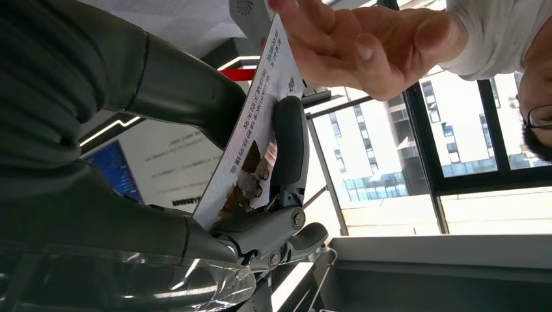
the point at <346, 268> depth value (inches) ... 157.6
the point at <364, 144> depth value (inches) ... 164.9
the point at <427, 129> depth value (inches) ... 140.8
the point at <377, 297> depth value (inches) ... 149.1
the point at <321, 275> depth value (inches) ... 140.6
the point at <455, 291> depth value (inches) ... 125.5
